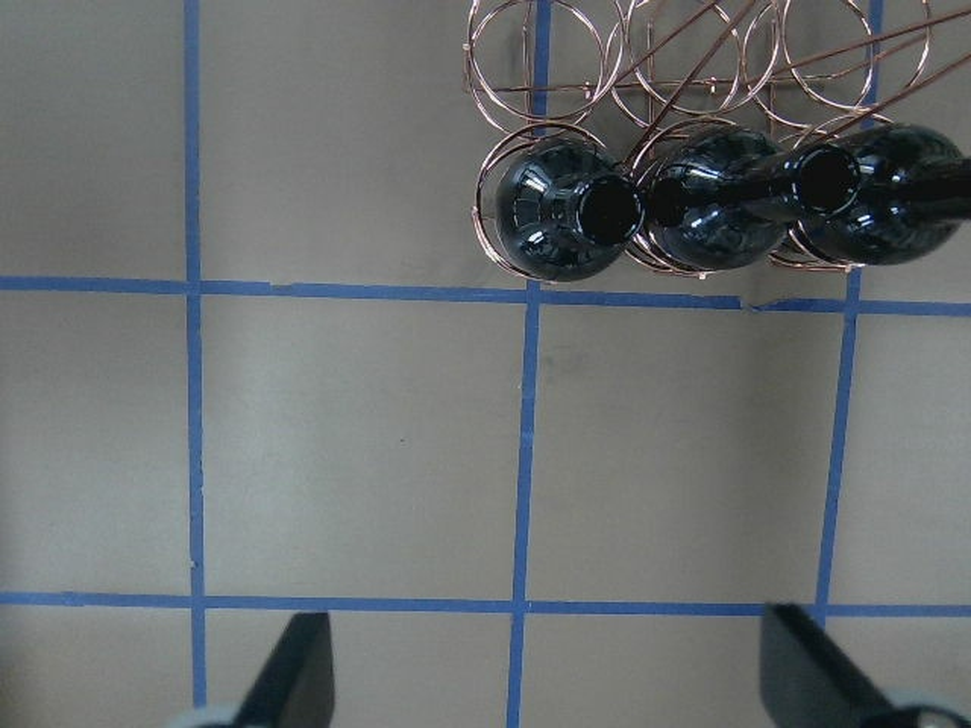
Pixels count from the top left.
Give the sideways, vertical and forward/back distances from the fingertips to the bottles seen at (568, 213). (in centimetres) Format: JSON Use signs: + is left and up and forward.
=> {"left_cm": -2, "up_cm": 11, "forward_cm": 12}
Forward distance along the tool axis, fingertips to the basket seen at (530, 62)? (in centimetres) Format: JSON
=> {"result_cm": 35}
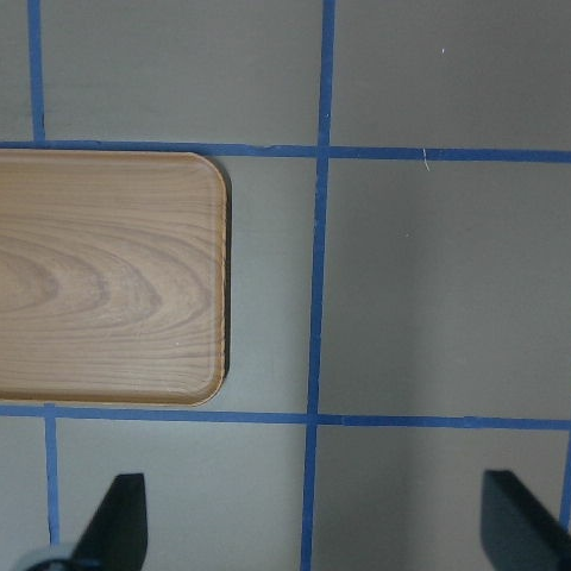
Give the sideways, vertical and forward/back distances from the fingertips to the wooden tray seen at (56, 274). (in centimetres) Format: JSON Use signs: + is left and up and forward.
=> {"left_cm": 20, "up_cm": 3, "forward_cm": 33}
